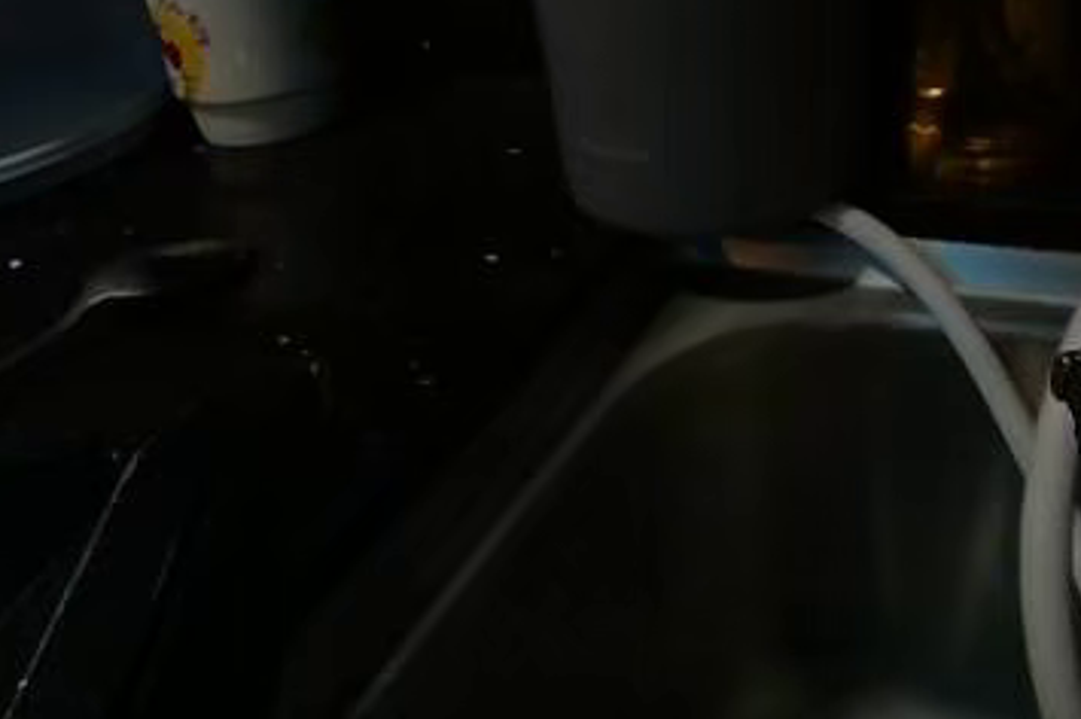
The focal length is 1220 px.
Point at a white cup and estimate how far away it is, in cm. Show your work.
Pixel: (245, 13)
Edges: (167, 56), (332, 28)
Span in the image = sqrt((332 - 167)^2 + (56 - 28)^2) = 167 px
Real span ≈ 7.5 cm
Distance = focal length * real span / span in the image = 1220 * 7.5 / 167 = 54.8 cm
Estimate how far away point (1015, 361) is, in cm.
41.2
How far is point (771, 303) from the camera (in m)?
0.44
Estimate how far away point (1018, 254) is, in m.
0.42
